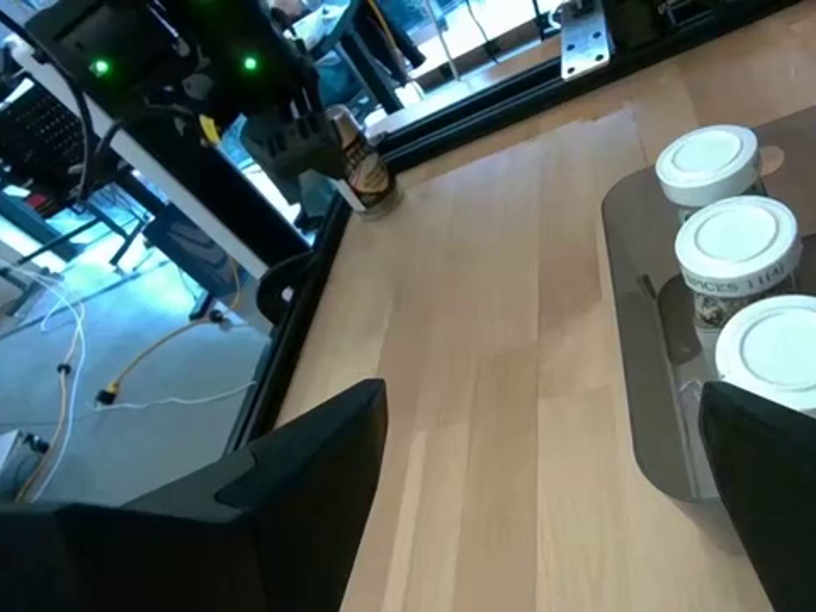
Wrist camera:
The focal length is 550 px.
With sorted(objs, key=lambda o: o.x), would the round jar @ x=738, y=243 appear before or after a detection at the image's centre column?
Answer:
After.
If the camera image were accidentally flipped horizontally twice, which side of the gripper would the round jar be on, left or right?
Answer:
Right.
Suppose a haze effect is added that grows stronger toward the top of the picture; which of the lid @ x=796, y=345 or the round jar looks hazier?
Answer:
The round jar.
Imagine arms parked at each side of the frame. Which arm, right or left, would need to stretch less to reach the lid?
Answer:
Right.
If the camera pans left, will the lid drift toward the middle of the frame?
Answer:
No.
